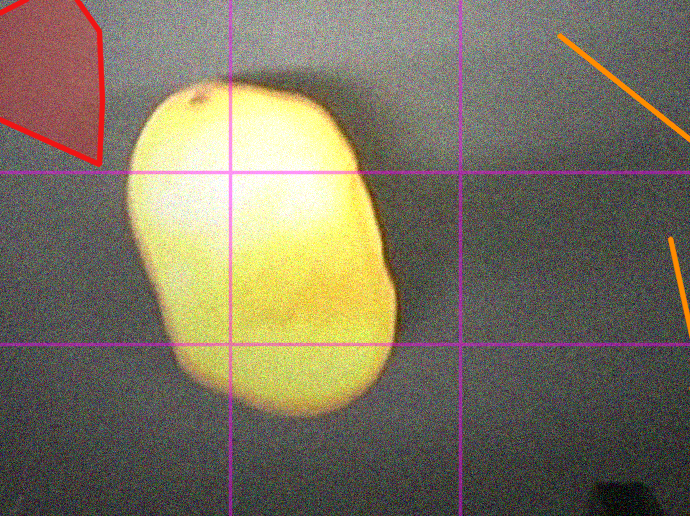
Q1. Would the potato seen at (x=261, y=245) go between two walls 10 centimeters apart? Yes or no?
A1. Yes

